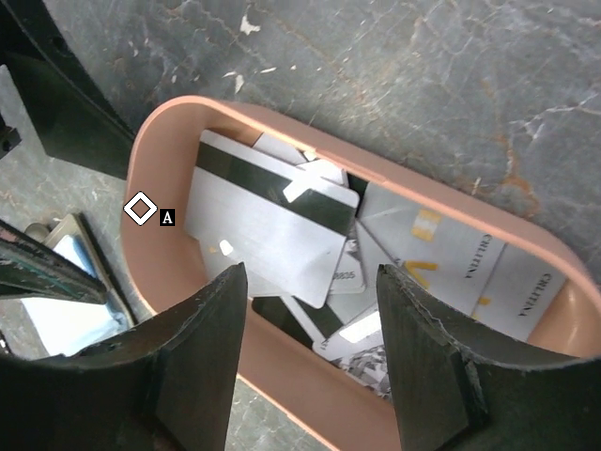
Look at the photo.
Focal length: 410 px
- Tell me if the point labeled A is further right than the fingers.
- no
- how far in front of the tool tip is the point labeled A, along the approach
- about 4 cm
